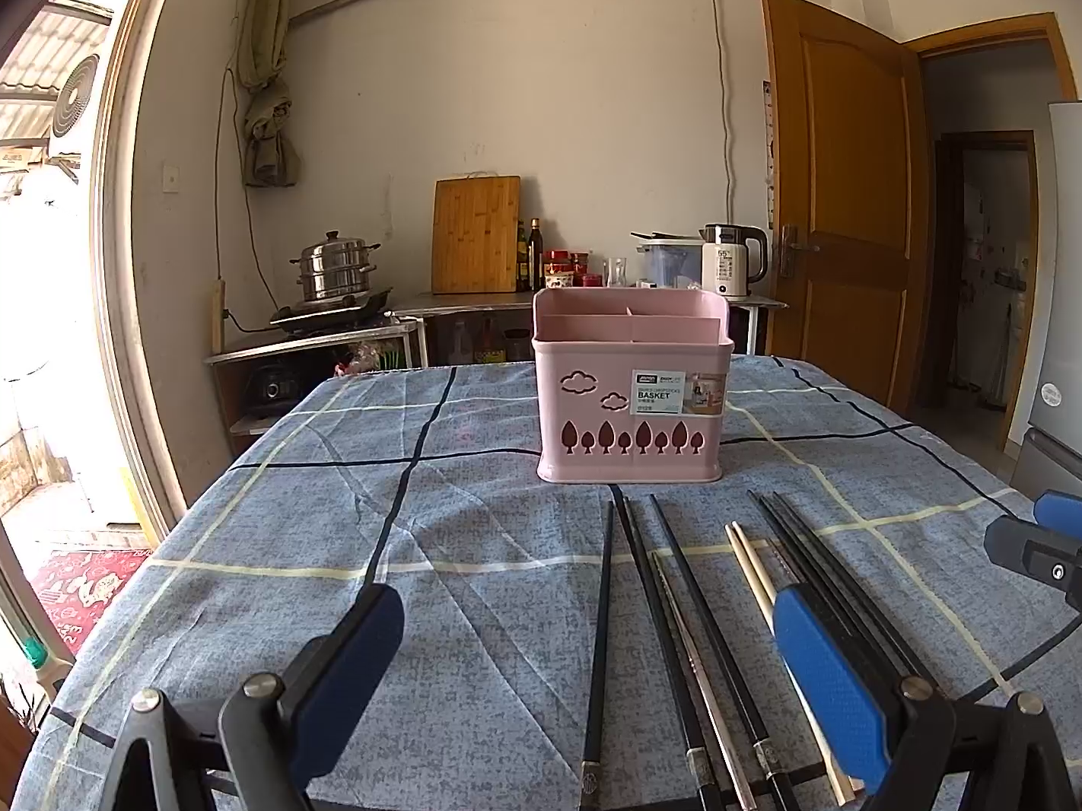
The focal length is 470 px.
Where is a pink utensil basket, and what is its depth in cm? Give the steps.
Location: (631, 366)
Opposite edges: (538, 385), (725, 385)
Span in the image = 725 - 538 = 187 px
Real span ≈ 13.5 cm
Distance from the camera = focal length * real span / span in the image = 470 * 13.5 / 187 = 33.9 cm
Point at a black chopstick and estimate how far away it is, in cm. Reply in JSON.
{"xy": [758, 736], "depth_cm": 15.6}
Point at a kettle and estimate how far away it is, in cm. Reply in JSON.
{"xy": [725, 252], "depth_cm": 124.0}
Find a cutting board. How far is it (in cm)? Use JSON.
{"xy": [475, 211], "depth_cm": 144.8}
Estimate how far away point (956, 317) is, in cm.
243.8
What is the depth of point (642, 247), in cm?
149.4
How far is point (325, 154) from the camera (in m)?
1.28
